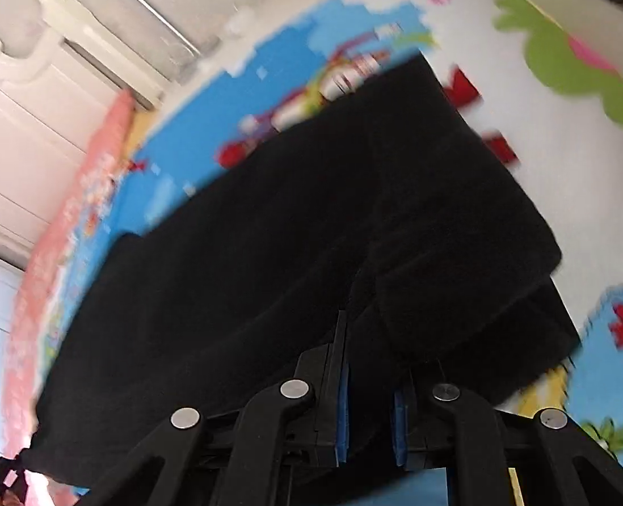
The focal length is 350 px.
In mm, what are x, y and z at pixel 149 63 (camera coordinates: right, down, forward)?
(-489, -527, 824)

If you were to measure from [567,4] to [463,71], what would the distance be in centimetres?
9.3

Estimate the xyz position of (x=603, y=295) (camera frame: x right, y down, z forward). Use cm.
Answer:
(11.6, 1.9, 10.4)

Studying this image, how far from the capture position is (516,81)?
0.163 m

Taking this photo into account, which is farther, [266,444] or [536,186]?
[536,186]

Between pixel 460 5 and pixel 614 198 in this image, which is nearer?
pixel 614 198

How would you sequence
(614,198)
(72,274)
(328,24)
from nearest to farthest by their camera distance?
1. (614,198)
2. (328,24)
3. (72,274)

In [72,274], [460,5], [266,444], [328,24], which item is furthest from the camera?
[72,274]

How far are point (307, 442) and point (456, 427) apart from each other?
3.2cm

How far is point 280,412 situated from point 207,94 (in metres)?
0.483

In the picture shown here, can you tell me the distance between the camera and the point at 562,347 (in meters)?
0.105

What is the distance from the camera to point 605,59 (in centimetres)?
12.6

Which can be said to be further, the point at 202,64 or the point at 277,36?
the point at 202,64

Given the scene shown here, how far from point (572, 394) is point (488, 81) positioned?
181mm

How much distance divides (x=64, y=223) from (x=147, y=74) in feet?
1.747

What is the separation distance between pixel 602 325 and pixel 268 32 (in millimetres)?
637

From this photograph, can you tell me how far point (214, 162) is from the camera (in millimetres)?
338

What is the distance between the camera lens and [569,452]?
0.048m

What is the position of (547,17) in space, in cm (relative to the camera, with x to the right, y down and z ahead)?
(16.0, -16.8, 16.2)

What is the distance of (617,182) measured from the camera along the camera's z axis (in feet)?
0.366

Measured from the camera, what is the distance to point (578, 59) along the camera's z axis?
0.140 meters

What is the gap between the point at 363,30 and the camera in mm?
284

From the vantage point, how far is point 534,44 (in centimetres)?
16.3
